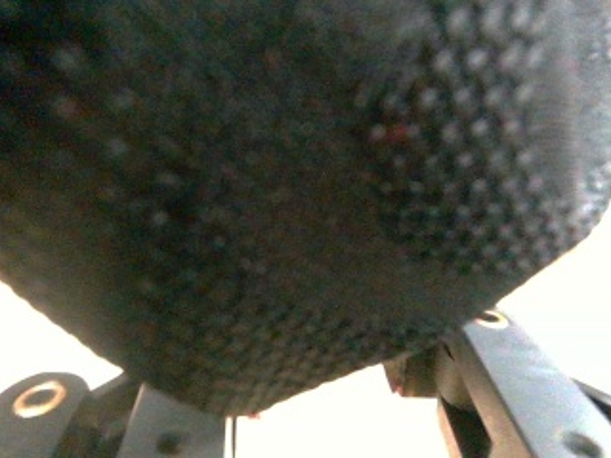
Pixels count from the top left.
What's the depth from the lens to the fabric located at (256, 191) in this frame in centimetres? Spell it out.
four centimetres
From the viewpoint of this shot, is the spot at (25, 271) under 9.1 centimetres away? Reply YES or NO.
YES
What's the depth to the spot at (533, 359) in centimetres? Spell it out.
seven centimetres
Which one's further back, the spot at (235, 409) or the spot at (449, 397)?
the spot at (449, 397)
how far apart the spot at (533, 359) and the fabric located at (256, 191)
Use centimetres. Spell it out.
six centimetres
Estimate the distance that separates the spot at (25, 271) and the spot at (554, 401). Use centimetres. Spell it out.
seven centimetres
